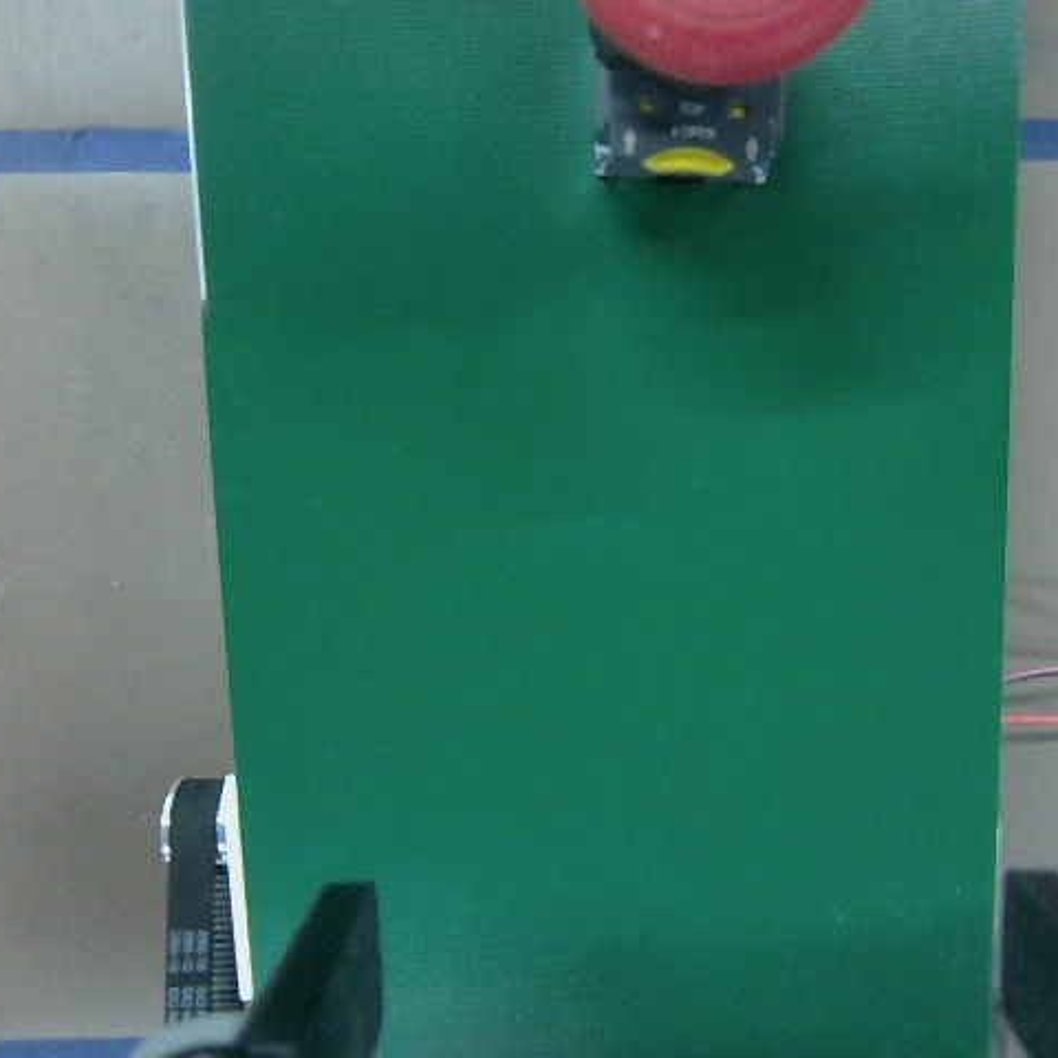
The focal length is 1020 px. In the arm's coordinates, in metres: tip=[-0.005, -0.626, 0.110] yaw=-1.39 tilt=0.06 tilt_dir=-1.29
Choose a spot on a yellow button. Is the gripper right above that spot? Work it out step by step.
Yellow button: pixel (679, 159)
Going straight down, the gripper lands at: (660, 814)
Offset right in the picture ≈ 0.003 m
Offset up in the picture ≈ 0.117 m
Picture right, in the arm's axes = (cos(yaw), sin(yaw)) = (cos(-1.39), sin(-1.39)) = (0.180, -0.984)
Picture up, in the arm's axes = (-sin(yaw), cos(yaw)) = (0.984, 0.180)
Move = offset right · picture right + offset up · picture up = 0.003 · (0.180, -0.984) + 0.117 · (0.984, 0.180) = (0.116, 0.018) m
New position = tip + move = (-0.005, -0.626) + (0.116, 0.018) = (0.111, -0.608) m
Distance to move = √(0.116² + 0.018²) = 0.117 m
Lined up (within 0.02 m)? 0.117 ≥ 0.02, so no
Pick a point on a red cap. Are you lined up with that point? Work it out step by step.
Red cap: pixel (699, 42)
Going straight down, the gripper lands at: (660, 814)
Offset right in the picture ≈ 0.002 m
Offset up in the picture ≈ 0.124 m
Picture right, in the arm's axes = (cos(yaw), sin(yaw)) = (cos(-1.39), sin(-1.39)) = (0.180, -0.984)
Picture up, in the arm's axes = (-sin(yaw), cos(yaw)) = (0.984, 0.180)
Move = offset right · picture right + offset up · picture up = 0.002 · (0.180, -0.984) + 0.124 · (0.984, 0.180) = (0.122, 0.020) m
New position = tip + move = (-0.005, -0.626) + (0.122, 0.020) = (0.117, -0.606) m
Distance to move = √(0.122² + 0.020²) = 0.124 m
Lined up (within 0.02 m)? 0.124 ≥ 0.02, so no
